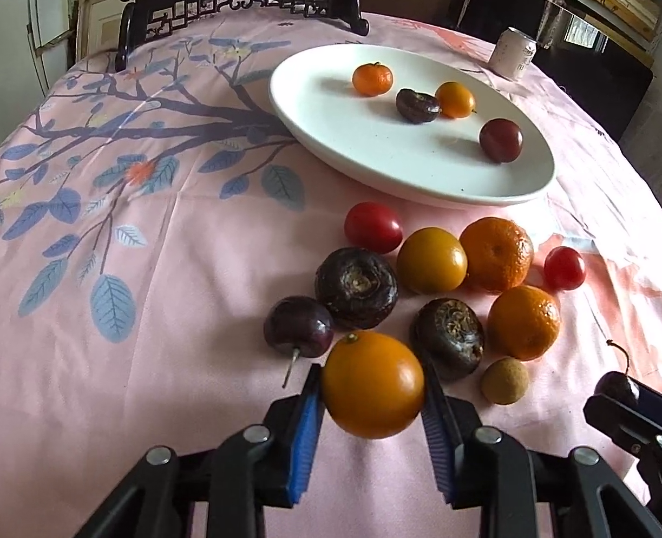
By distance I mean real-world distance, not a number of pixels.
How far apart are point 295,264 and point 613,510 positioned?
0.17 metres

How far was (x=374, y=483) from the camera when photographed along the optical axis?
120 millimetres

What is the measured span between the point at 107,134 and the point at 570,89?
2.20m

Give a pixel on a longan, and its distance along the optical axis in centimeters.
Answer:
(503, 380), 13.6 centimeters

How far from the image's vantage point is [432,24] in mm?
929

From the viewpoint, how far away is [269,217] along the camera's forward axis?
197 millimetres

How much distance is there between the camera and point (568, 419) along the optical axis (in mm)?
142

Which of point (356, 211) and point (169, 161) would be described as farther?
point (169, 161)

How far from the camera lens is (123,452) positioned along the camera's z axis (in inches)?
4.44

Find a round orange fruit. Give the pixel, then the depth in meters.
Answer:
(372, 382), 0.097 meters

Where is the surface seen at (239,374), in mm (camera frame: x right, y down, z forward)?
(-43, 47, 143)

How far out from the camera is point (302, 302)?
145 millimetres

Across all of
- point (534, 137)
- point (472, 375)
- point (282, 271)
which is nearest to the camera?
point (472, 375)

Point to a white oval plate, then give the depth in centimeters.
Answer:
(372, 149), 23.7 centimeters

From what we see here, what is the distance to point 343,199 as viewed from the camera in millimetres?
213

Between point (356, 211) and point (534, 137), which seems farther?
point (534, 137)

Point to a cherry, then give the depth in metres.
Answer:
(299,326), 0.138 metres

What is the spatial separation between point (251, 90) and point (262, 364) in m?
0.26

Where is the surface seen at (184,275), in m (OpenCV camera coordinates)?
(-0.079, 0.002, 0.168)

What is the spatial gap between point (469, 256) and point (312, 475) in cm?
13.6

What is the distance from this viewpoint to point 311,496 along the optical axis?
0.12 meters
